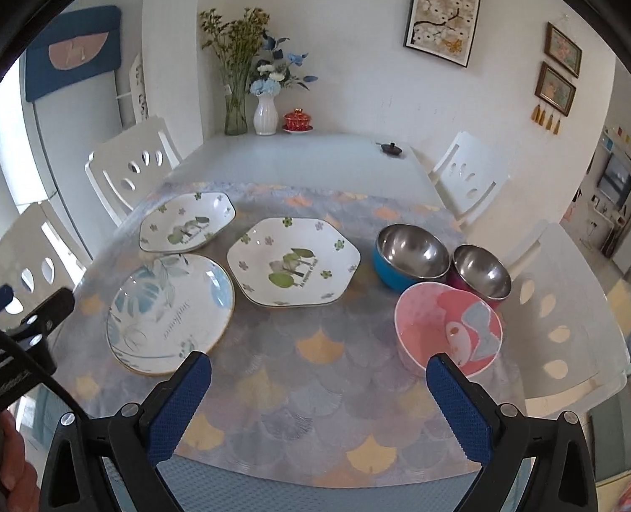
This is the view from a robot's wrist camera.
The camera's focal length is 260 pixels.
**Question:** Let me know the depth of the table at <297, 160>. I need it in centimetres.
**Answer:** It's 71.5 centimetres away.

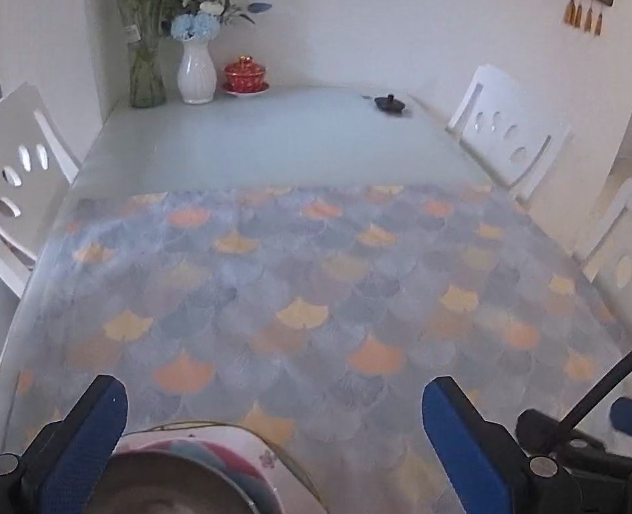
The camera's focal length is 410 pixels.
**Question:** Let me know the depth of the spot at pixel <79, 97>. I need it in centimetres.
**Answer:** It's 73.5 centimetres away.

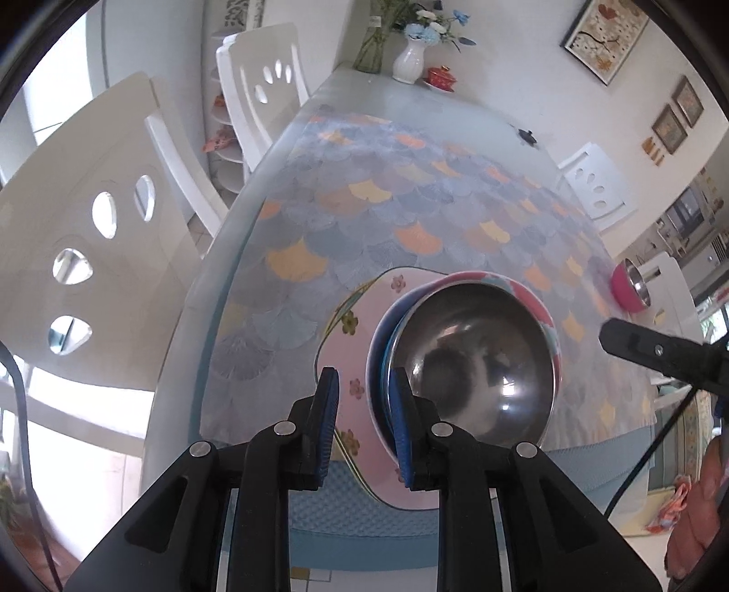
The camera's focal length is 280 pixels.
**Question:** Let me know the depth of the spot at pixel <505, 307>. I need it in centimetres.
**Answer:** It's 15.3 centimetres away.

